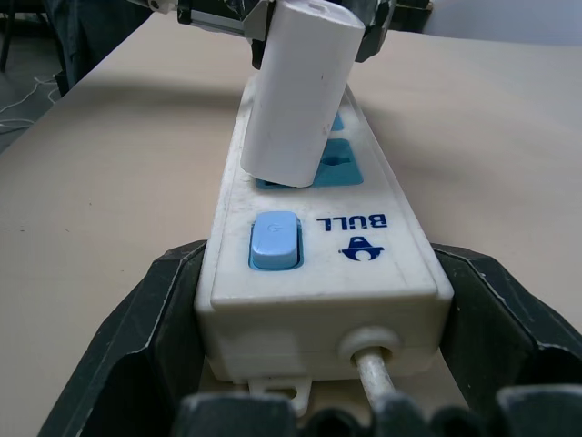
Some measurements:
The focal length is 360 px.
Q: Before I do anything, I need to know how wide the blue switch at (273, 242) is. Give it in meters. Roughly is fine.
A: Around 0.01 meters, I'd say.
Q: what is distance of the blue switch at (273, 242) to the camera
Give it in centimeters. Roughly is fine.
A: 8 centimeters from the camera.
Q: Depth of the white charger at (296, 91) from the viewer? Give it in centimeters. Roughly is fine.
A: I'd say 9 centimeters.
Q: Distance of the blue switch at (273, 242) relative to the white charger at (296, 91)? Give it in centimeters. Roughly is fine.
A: That's roughly 4 centimeters.
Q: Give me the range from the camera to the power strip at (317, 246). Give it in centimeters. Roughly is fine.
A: Estimated at 9 centimeters.
